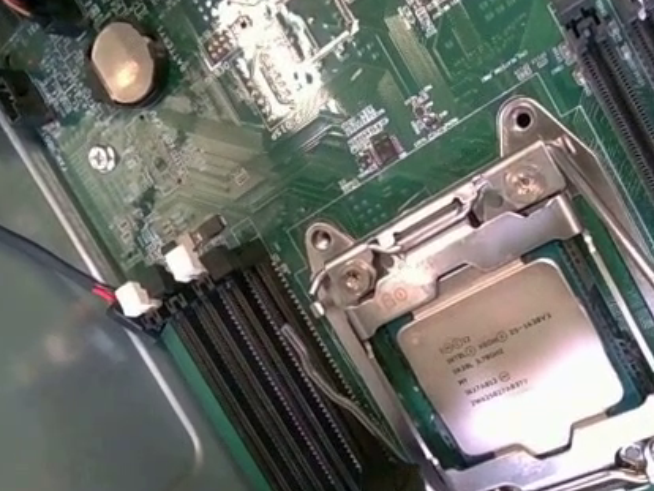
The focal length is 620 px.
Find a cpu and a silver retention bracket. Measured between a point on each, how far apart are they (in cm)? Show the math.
Cpu: at (522, 359), depth: about 14.6 cm
Silver retention bracket: at (518, 152), depth: about 13.6 cm
Offset across the image: about 4.6 cm
Depth offset = 14.6 - 13.6 = 1.0 cm
Distance = sqrt(offset across the image^2 + depth offset^2) = sqrt(4.6^2 + 1.0^2) = 4.7 cm
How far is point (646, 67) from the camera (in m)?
0.125
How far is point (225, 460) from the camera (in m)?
0.193
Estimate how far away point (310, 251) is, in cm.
16.5
